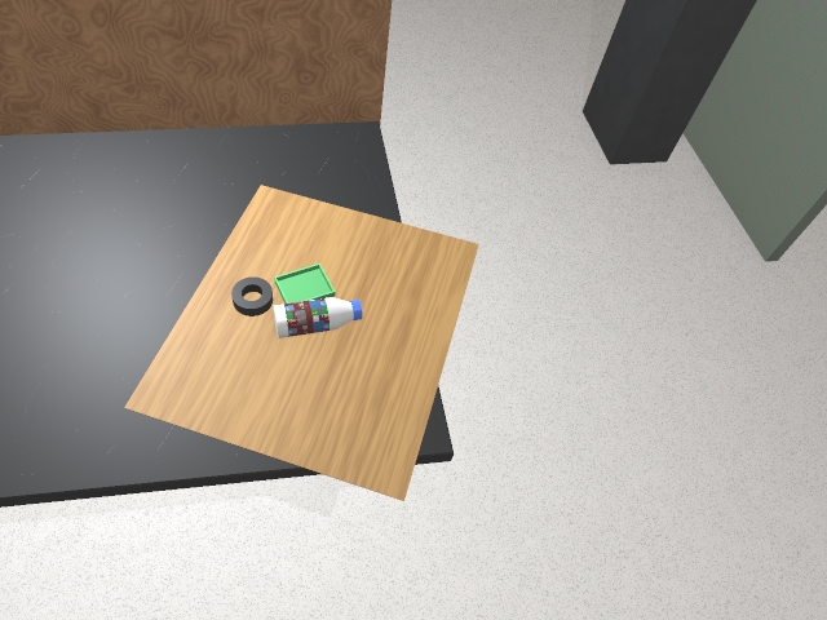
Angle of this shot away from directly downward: 37 degrees
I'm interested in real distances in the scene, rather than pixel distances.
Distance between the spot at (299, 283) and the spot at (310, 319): 4 in
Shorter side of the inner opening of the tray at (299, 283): 2 in
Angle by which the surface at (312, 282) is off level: 0 degrees
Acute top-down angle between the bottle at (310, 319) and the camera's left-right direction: 15 degrees
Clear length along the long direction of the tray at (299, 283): 3 in
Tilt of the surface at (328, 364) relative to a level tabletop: 0 degrees
